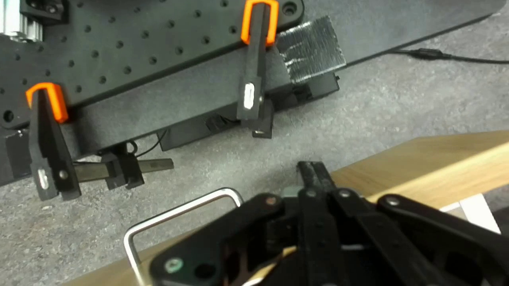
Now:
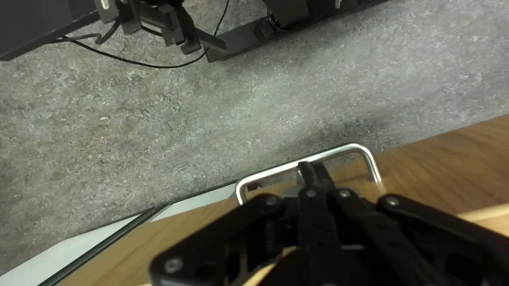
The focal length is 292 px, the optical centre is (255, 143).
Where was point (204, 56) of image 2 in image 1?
[158, 144]
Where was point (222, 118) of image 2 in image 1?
[175, 203]
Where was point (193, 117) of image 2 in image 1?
[146, 203]
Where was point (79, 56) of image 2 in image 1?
hidden
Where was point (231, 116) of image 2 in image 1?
[185, 201]
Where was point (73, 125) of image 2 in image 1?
[10, 216]
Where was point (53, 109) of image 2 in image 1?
out of view
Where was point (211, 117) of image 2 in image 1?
[165, 203]
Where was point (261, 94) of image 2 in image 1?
[215, 179]
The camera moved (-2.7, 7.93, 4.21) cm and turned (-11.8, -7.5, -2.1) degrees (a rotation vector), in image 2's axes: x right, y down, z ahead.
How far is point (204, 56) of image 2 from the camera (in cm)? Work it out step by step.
Same point in image 1: (158, 144)
Lens distortion: small
Without the rotation = (158, 144) rotated by (11.8, 7.5, 2.1) degrees = (199, 81)
Disparity in y = 81 − 56 = 25 px
Pixels from centre = 81 − 143 = -62 px
Depth = (focal length × move down − pixels from centre × move ahead) / disparity = (292 × 7.93 − (-62) × 4.21) / 25 = (2315.56 − (-261.02)) / 25 = 2576.58 / 25 = 103.1 cm
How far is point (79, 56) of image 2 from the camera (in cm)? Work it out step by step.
Same point in image 1: hidden, so can't triangulate
Depth by eye ≈ 116.3 cm
